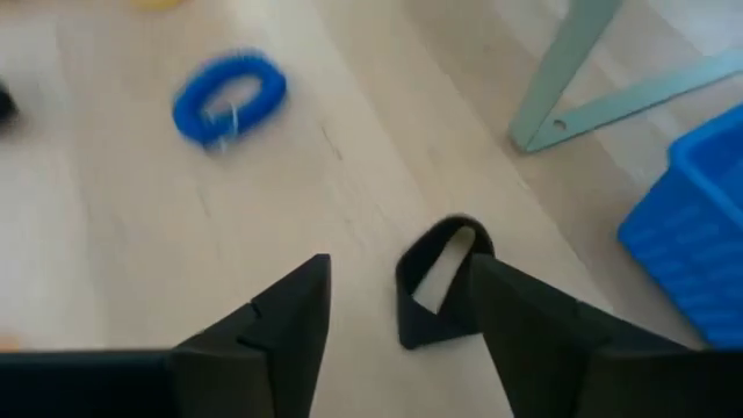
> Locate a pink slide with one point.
No pink slide in this image
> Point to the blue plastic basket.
(697, 226)
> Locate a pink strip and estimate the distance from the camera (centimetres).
Pink strip not visible
